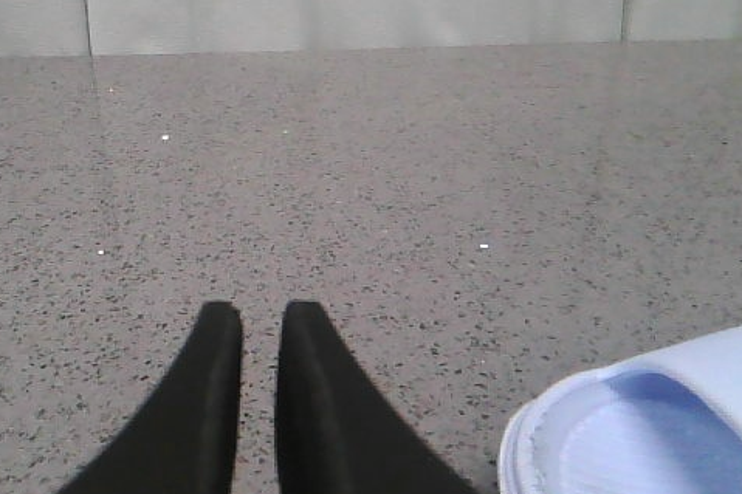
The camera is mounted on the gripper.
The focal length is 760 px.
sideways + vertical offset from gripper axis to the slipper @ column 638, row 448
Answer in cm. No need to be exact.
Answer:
Go 10 cm to the right and 7 cm down.
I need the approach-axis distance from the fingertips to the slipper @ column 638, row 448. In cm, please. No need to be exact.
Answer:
Something like 6 cm.
